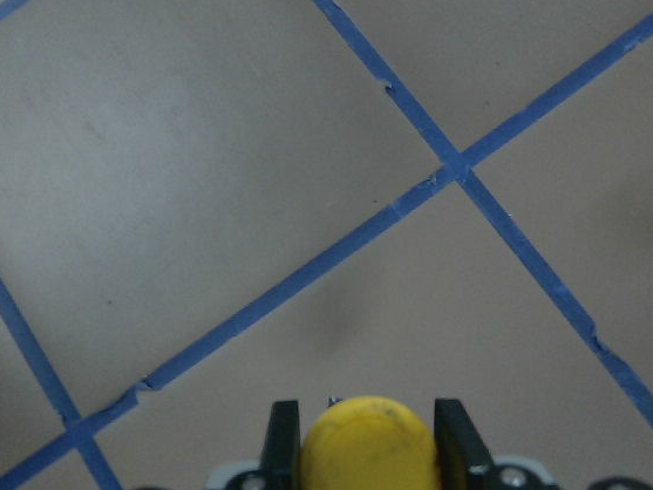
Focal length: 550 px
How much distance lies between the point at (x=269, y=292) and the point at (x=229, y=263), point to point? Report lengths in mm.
Somewhere around 27 millimeters.

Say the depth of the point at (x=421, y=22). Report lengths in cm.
It's 30 centimeters away.

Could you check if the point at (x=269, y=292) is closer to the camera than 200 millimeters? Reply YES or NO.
NO.

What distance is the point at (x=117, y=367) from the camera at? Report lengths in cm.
Close to 29 centimeters.

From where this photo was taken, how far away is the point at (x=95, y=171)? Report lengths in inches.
12 inches from the camera.

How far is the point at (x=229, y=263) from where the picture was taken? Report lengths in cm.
Close to 29 centimeters.

